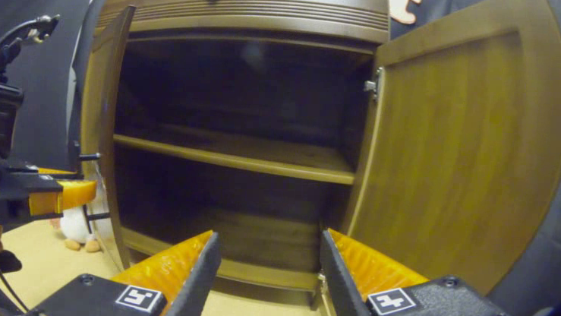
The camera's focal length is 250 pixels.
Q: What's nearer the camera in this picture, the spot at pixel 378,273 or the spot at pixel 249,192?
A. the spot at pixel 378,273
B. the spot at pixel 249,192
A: A
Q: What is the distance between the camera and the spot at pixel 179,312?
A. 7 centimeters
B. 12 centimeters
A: A
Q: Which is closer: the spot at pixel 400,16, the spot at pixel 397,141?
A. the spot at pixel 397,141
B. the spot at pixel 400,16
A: A
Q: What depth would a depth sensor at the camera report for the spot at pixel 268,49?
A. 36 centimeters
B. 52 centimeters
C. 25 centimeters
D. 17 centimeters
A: A
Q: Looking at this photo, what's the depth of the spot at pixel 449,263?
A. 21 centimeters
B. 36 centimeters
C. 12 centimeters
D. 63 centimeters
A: C
